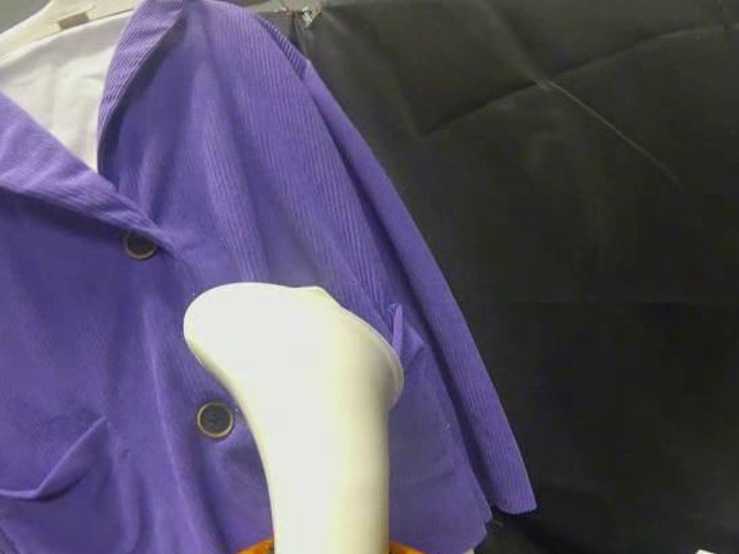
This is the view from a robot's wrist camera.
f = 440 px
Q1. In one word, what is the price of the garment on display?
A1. Indeterminable.

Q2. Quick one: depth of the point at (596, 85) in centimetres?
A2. 52.2 centimeters

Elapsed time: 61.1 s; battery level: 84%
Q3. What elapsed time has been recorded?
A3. 61.1 s.

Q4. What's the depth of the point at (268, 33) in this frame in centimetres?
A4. 32.8 centimeters

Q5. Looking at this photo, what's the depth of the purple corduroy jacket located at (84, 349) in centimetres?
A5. 23.4 centimeters

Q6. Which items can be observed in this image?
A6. The image shows a purple corduroy garment with buttons on a pale hanger, a smooth white object in front of it, a black sheet behind it and some orange parts at the lower edge.

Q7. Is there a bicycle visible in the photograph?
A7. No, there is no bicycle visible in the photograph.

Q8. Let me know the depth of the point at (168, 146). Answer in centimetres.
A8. 27.7 centimeters

